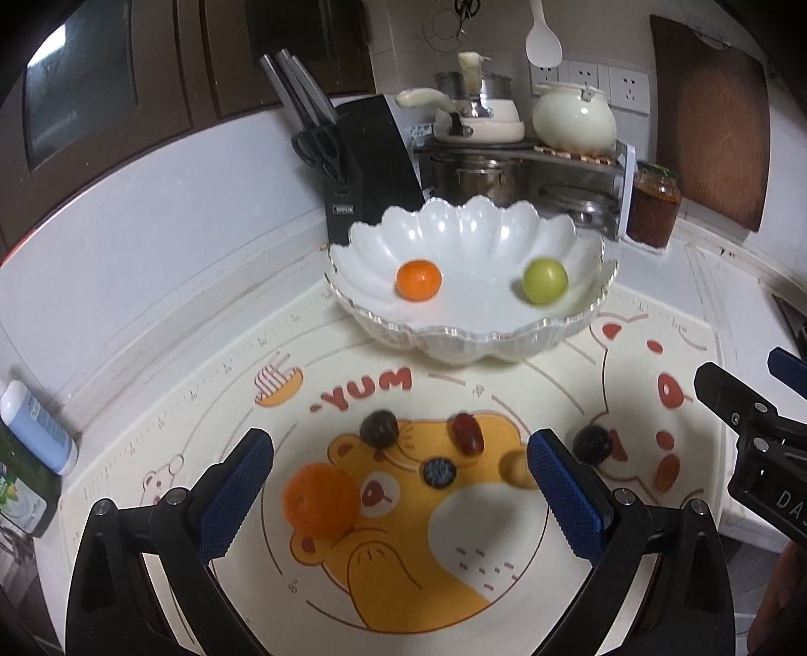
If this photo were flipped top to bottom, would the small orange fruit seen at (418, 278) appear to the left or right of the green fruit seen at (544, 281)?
left
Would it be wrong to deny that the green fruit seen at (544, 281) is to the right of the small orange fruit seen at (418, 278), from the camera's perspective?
yes
